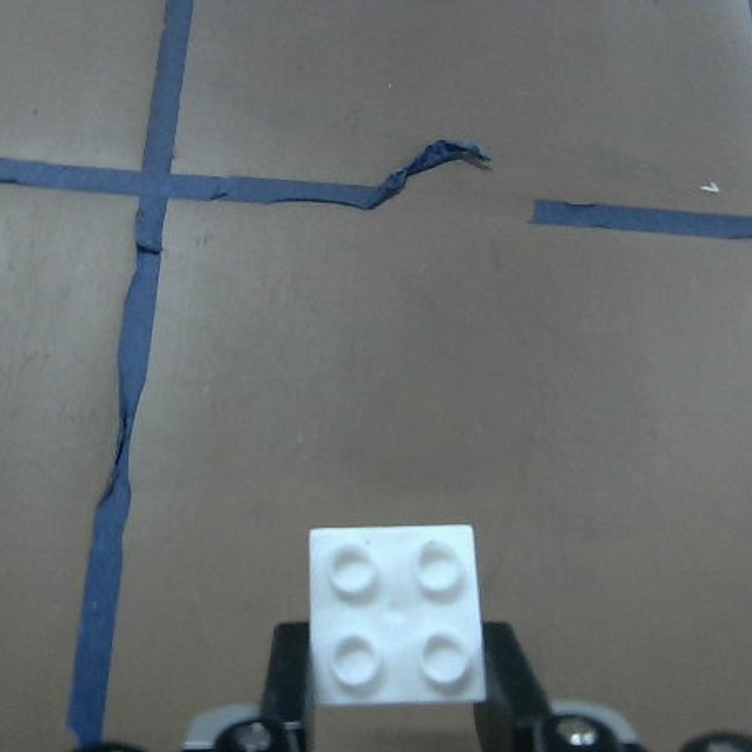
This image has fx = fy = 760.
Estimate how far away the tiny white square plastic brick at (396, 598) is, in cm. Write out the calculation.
True size ≈ 3.1 cm
Opposite edges: (395, 528), (398, 703)
Apparent size = √((398 - 395)² + (703 - 528)²) = 175 px
Depth = focal length · true size / apparent size = 760 · 3.1 / 175 = 13.5 cm
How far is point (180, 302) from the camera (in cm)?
25.3
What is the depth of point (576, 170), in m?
0.284
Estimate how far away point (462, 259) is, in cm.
26.7
